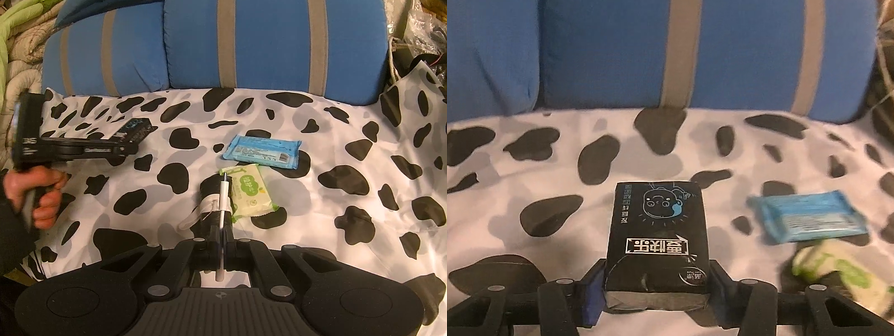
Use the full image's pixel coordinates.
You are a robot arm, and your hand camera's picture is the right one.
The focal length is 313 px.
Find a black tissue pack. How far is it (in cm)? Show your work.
Location: (657, 243)
Endpoints: (608, 245), (707, 245)
Size in pixels = 707 − 608 = 99 px
Real size ≈ 4.4 cm
Distance from the camera = focal length × real size / size in pixels = 313 × 4.4 / 99 = 13.9 cm
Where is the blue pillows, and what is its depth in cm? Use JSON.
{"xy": [703, 33], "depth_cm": 38.5}
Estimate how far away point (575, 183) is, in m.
0.317
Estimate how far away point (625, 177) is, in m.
0.343
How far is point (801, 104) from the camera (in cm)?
47.2
